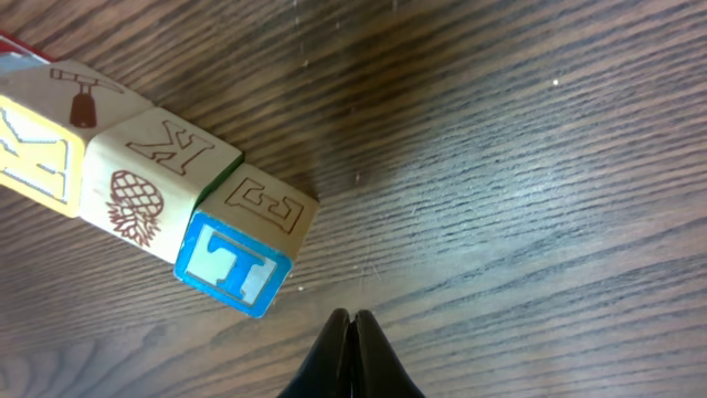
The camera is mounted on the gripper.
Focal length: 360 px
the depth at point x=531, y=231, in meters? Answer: 0.115 meters
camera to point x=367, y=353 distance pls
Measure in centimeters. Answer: 6.9 centimeters
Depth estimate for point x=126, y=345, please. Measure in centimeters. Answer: 18.9 centimeters
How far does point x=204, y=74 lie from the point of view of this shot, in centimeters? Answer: 10.7 centimeters
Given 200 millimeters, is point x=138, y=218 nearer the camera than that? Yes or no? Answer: yes
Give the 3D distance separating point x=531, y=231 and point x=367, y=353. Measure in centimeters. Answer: 7.4 centimeters
